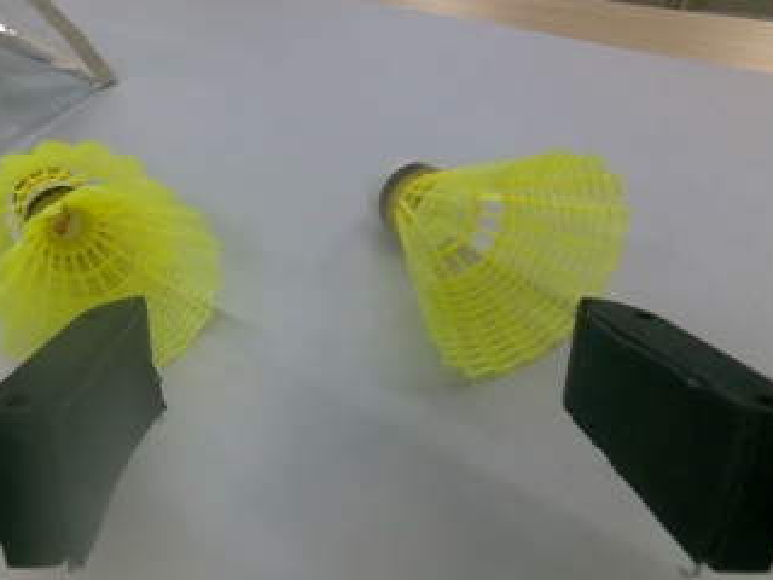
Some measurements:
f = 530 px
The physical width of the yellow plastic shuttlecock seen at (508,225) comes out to 5.8 cm.
